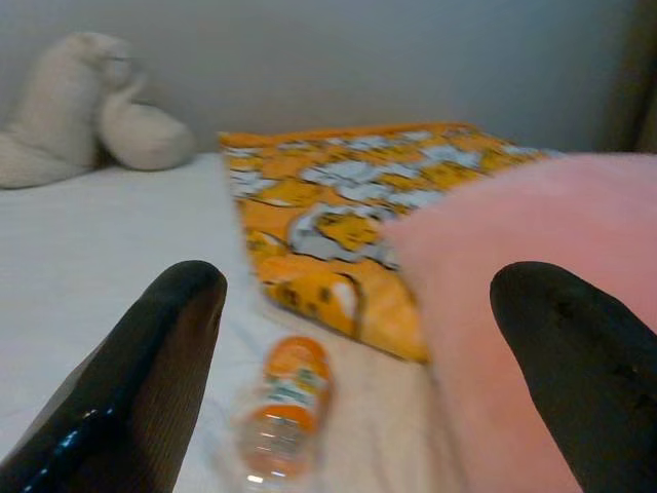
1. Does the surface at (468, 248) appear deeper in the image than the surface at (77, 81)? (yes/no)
No
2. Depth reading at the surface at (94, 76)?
0.906 m
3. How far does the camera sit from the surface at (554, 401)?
0.080 m
